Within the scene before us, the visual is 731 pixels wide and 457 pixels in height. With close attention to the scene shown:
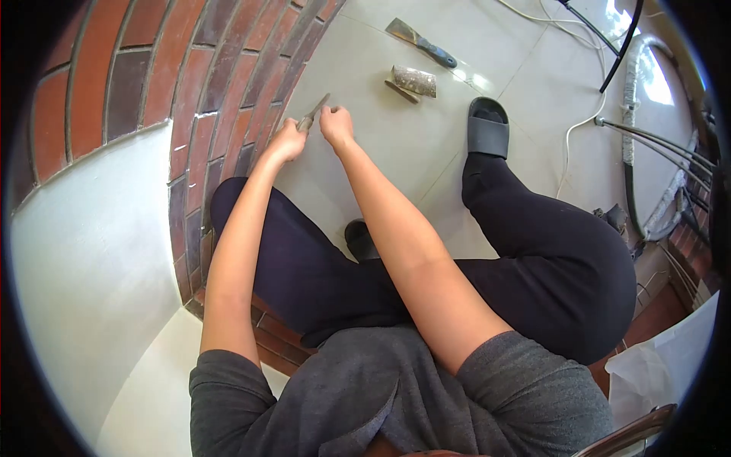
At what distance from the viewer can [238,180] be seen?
460 mm

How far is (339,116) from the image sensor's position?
0.438 m

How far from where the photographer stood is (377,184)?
35.7 centimetres

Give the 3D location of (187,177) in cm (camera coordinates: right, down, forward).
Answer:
(-37.0, -8.8, 36.6)

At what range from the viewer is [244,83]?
0.362 m

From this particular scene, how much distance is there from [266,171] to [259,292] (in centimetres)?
23.8

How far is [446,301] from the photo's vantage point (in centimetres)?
22.9

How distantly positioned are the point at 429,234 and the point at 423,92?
38.0 cm

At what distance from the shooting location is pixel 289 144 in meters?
0.384

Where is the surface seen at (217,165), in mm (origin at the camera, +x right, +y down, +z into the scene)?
(-357, -129, 455)

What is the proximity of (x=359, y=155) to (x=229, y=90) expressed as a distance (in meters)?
0.288

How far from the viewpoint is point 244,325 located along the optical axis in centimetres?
28.7

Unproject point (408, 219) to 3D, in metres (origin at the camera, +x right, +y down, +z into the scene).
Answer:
(0.055, -0.001, 0.326)

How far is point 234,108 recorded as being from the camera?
38.9 centimetres

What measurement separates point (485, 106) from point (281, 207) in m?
0.522

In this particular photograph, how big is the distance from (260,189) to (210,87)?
0.689 feet

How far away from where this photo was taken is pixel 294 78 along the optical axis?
521mm
